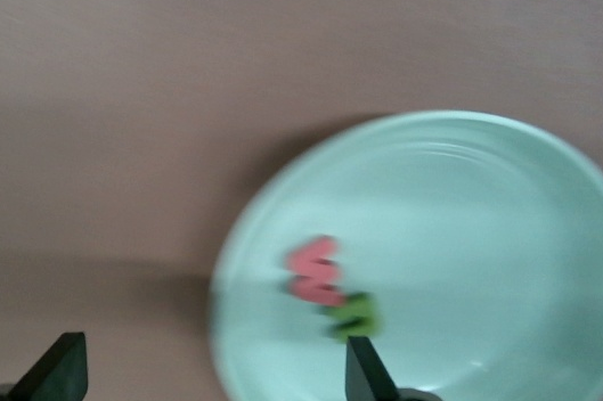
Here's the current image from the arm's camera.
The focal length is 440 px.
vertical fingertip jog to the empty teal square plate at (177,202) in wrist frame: Not in the image
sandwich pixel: No sandwich visible
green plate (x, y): (474,251)
